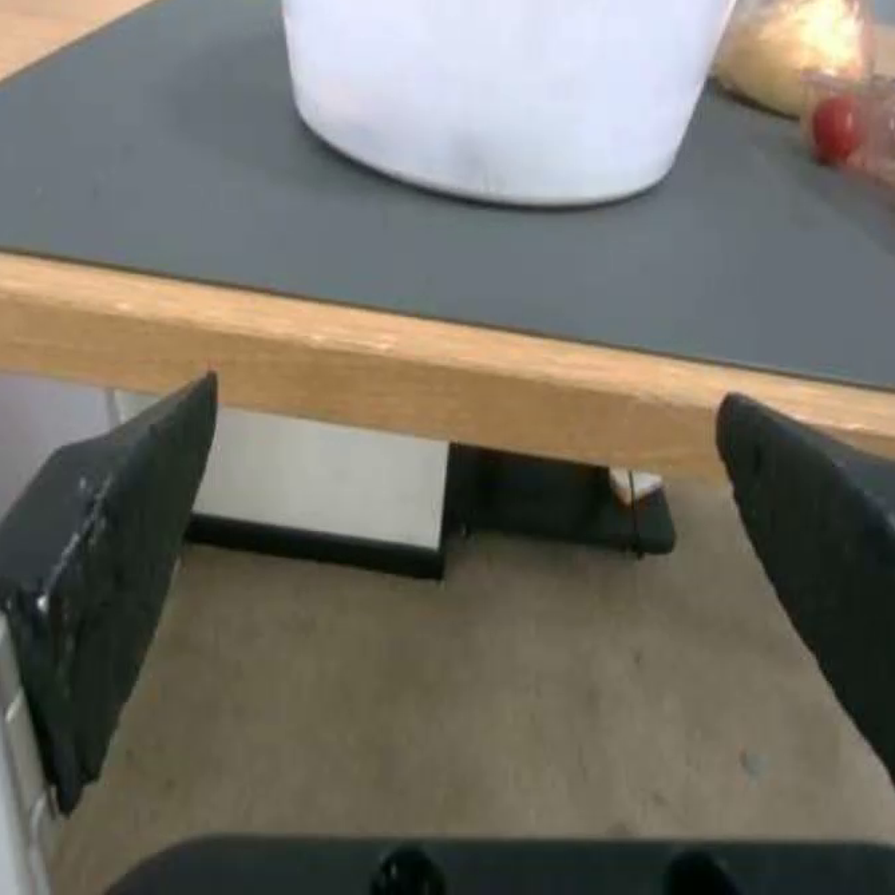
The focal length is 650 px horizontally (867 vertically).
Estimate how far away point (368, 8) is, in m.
0.235
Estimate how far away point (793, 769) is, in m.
0.966
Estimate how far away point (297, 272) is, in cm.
22.1
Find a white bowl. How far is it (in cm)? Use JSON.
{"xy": [502, 67], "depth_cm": 23.4}
